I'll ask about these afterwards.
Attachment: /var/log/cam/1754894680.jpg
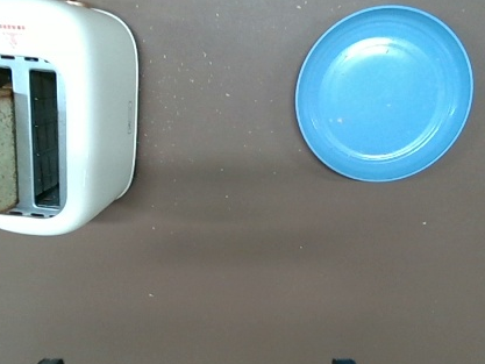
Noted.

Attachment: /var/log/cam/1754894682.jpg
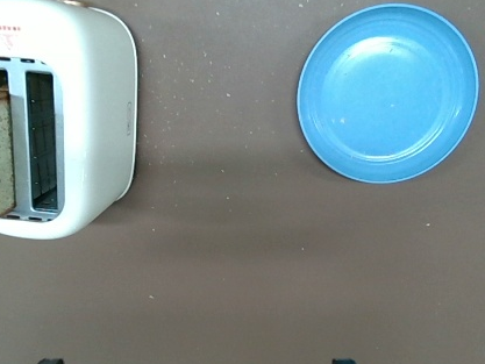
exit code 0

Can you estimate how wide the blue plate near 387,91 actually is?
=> roughly 20.0cm
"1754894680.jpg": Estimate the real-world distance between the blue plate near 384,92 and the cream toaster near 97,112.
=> roughly 32.7cm
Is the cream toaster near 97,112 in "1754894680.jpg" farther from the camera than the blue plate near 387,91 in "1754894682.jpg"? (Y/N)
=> N
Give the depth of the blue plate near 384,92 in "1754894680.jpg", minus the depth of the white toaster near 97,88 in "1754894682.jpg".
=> 11.6cm
